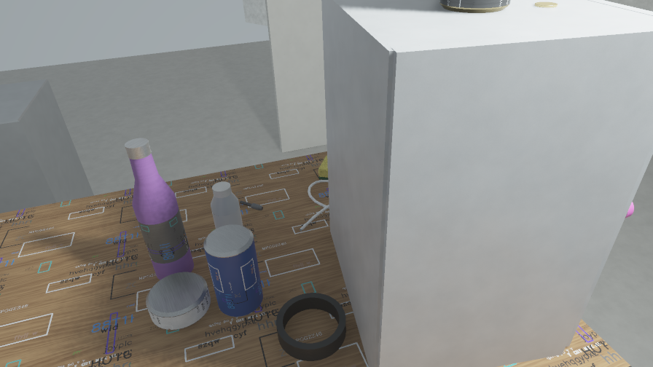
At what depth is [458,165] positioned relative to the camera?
35.2 cm

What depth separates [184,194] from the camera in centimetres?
87.9

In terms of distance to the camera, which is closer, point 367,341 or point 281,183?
point 367,341

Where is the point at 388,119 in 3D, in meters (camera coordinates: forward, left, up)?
(0.326, -0.047, 0.050)

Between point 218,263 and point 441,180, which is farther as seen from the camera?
point 218,263

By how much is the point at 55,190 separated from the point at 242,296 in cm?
128.7

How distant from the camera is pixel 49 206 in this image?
85.9cm

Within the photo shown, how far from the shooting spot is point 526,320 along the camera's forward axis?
1.594 ft

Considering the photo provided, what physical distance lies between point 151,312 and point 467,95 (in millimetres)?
496

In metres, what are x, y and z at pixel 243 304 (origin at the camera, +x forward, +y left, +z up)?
(0.589, 0.116, -0.168)

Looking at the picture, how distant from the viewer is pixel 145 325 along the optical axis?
0.60 m

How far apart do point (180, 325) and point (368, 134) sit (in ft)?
1.28

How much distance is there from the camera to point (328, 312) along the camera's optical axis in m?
0.61

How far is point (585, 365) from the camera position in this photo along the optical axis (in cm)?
52.4

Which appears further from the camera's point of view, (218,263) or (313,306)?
(313,306)

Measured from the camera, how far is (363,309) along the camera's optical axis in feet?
1.72

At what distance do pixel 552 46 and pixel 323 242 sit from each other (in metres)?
0.50
